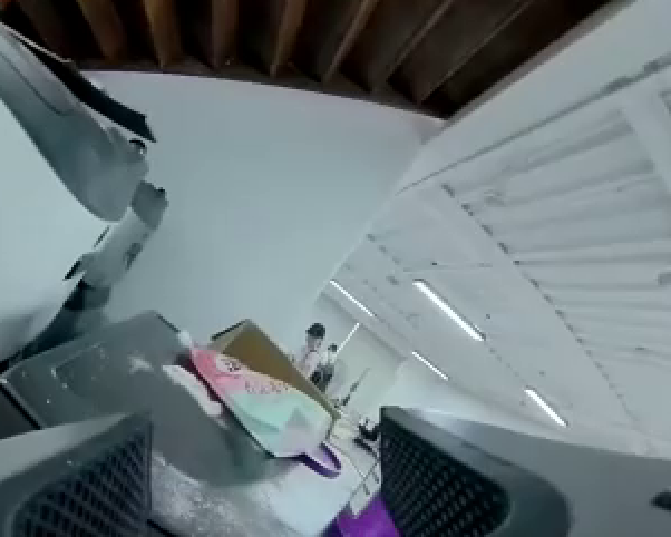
* **farther one between pixel [397, 266] and pixel [90, 65]:** pixel [397, 266]
* **farther one between pixel [507, 228] and pixel [533, 350]:** pixel [533, 350]
* **farther one between pixel [382, 268] and pixel [451, 444]:** pixel [382, 268]
* **camera-to-pixel [117, 12] distance:** 3.4 feet
* **pixel [397, 266] to pixel [451, 444] dist:** 12.8 feet
* **pixel [117, 12] → pixel [382, 268] length:** 11.8 feet
